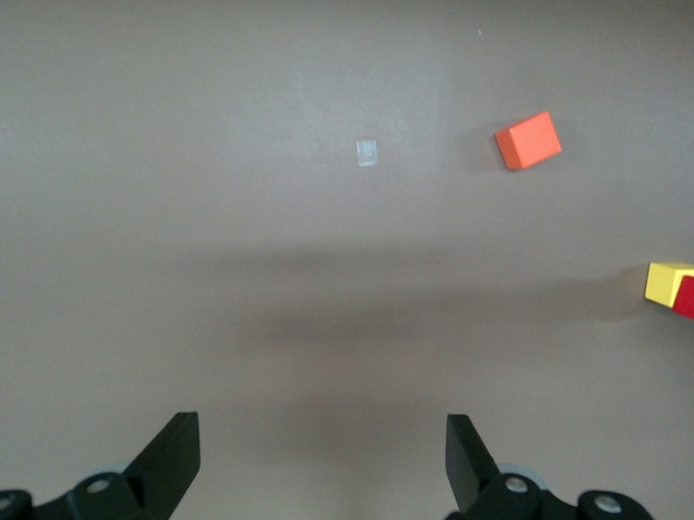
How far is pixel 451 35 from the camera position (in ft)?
1.62

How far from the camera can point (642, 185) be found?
540 millimetres

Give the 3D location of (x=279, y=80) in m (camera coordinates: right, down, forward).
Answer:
(-0.085, -0.220, 0.501)

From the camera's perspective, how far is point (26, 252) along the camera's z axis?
1.771 ft

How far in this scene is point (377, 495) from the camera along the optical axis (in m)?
0.64

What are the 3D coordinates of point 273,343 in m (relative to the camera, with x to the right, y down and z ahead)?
(-0.105, 0.109, 0.576)

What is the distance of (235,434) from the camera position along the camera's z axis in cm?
60.7

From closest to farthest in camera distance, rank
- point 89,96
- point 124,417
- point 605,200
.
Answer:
point 89,96
point 605,200
point 124,417

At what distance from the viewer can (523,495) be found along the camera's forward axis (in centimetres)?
10.0

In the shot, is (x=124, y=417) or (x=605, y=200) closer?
(x=605, y=200)

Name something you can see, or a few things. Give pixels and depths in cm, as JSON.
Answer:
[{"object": "yellow cube", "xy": [664, 283], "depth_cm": 54.3}]

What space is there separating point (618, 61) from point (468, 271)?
12.24 inches

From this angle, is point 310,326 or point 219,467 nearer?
point 310,326

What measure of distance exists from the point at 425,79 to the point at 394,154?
95 mm

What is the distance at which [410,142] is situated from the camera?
1.709 ft

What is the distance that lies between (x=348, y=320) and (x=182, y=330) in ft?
0.74

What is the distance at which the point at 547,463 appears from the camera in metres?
0.63

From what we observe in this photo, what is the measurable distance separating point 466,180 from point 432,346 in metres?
0.23
